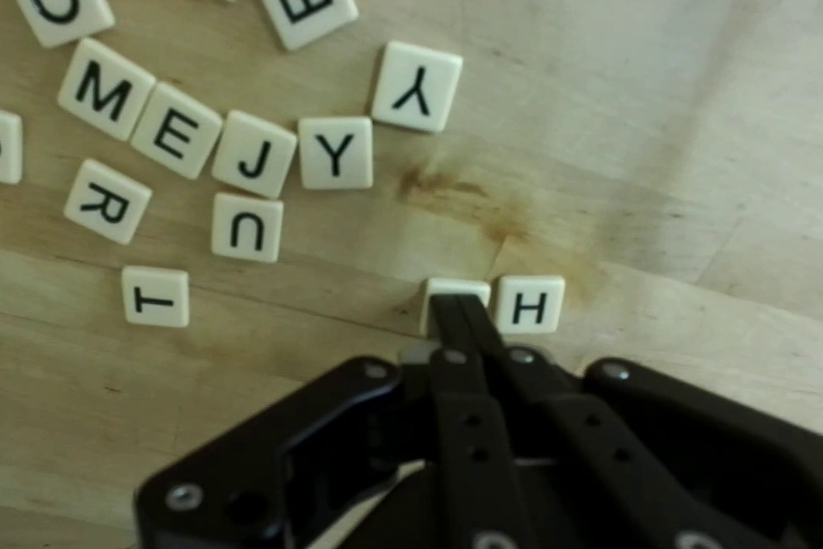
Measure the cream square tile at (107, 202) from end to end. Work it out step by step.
True size ~ 1.9 cm
Opposite edges: (73, 186), (140, 218)
Size in pixels = sqrt((140 - 73)**2 + (218 - 186)**2) = 74 px
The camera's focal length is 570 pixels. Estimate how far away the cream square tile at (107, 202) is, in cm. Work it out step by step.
Distance from the camera = focal length * true size / size in pixels = 570 * 1.9 / 74 = 14.6 cm
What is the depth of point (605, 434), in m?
0.093
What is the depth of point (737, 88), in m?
0.143
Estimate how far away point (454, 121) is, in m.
0.147
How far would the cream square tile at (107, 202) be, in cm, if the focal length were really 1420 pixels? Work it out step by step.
Distance from the camera = focal length * true size / size in pixels = 1420 * 1.9 / 74 = 36.5 cm
